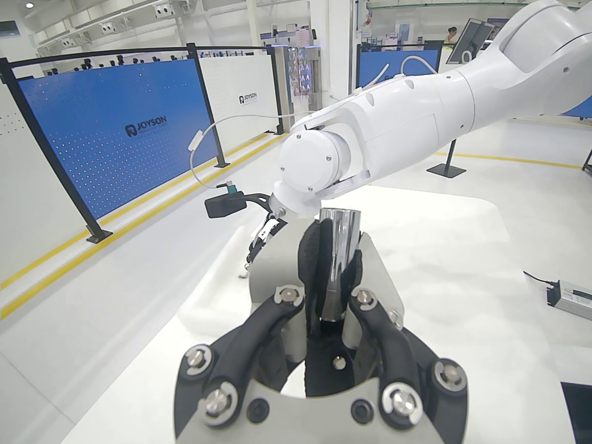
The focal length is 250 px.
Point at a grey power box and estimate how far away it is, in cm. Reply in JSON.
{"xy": [578, 297], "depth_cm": 105.4}
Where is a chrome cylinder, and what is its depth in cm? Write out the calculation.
Location: (340, 222)
Edge pixels: (340, 208), (340, 319)
Size in pixels = 319 - 208 = 111 px
Physical size: about 4.9 cm
Distance = focal length * physical size / size in pixels = 250 * 4.9 / 111 = 11.0 cm
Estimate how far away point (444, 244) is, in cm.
55.0
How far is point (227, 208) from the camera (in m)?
0.395
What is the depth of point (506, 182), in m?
2.180
